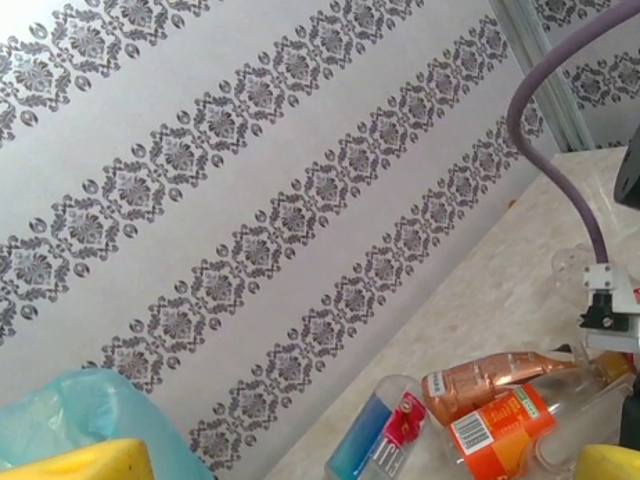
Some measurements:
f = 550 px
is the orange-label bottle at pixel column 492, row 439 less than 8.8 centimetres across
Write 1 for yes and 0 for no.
1

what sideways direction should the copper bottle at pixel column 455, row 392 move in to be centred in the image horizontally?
left

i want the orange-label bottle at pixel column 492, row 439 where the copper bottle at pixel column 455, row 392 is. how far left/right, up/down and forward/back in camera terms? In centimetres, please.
left: 1.7 centimetres / up: 2.2 centimetres / forward: 6.6 centimetres

